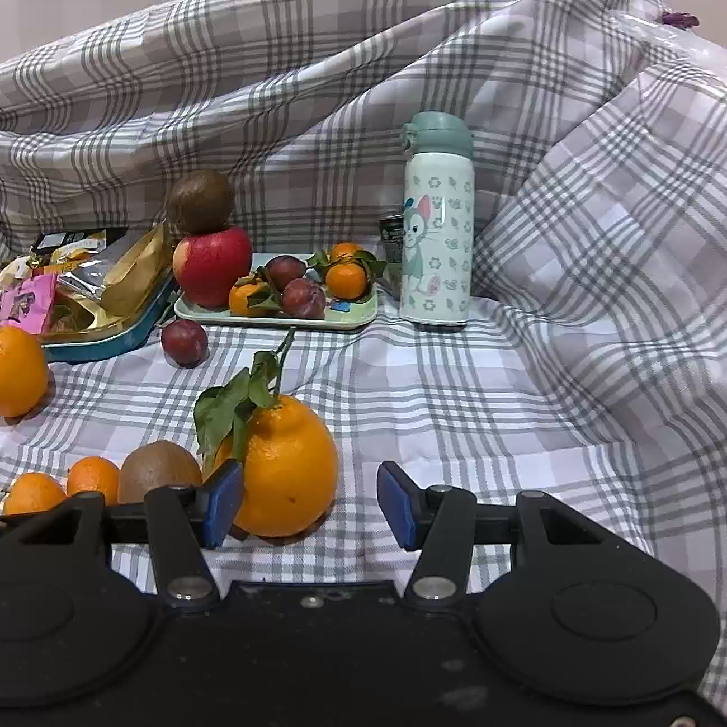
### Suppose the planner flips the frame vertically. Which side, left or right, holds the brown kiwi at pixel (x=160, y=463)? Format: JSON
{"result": "left"}

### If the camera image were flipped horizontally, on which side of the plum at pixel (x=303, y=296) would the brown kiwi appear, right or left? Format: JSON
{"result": "right"}

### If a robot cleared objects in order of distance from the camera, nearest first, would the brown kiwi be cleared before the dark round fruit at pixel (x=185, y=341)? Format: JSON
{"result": "yes"}

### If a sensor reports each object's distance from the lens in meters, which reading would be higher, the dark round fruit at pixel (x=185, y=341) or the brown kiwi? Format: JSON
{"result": "the dark round fruit"}

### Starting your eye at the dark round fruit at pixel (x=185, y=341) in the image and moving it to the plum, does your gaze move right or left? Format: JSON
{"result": "right"}

